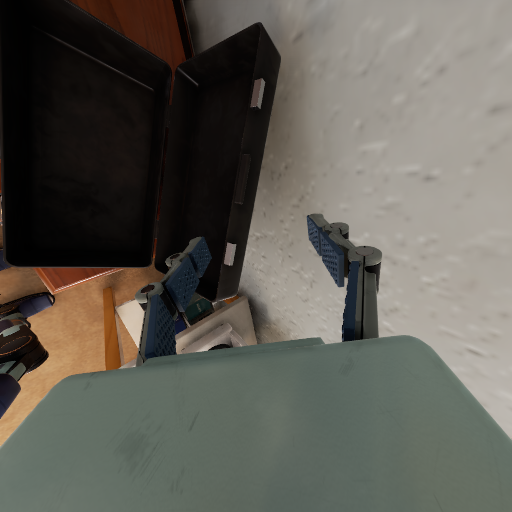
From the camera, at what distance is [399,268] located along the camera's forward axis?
0.316m

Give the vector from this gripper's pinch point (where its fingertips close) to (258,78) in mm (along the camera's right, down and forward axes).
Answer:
(3, -234, 97)

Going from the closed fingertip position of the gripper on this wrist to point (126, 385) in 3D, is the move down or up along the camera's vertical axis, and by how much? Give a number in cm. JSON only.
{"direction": "down", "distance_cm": 4.0}

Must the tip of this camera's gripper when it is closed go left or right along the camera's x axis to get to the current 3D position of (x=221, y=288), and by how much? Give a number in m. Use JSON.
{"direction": "left", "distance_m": 0.056}

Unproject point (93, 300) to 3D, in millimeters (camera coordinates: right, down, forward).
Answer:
(-940, 257, 1124)

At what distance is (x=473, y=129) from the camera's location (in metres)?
0.206

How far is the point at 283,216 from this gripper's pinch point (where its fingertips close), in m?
0.333

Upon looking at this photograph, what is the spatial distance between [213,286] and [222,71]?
1.301 ft

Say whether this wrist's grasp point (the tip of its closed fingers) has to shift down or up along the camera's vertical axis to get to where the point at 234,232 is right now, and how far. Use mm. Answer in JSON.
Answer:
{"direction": "up", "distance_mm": 27}

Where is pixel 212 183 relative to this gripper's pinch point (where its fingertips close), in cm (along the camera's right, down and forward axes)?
(-8.7, -13.5, 21.8)

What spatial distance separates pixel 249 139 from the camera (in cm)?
28.2

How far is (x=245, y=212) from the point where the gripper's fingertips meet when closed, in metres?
0.158

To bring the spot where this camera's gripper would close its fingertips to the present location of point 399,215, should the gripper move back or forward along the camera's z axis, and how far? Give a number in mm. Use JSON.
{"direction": "forward", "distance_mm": 118}

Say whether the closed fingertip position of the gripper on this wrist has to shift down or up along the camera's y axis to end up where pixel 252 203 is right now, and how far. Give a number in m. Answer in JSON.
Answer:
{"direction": "up", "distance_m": 0.078}

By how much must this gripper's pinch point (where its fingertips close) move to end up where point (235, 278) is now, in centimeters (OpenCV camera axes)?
(-3.6, 4.9, 16.8)

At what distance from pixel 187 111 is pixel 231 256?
0.334 metres

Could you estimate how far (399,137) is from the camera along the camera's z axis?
10.06 inches

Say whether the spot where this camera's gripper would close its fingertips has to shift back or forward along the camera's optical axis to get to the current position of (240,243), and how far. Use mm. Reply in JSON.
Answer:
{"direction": "forward", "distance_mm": 155}

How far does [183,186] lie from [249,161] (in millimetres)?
222

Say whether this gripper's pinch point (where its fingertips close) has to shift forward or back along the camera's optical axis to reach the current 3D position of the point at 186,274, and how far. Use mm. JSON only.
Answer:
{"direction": "back", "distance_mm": 31}
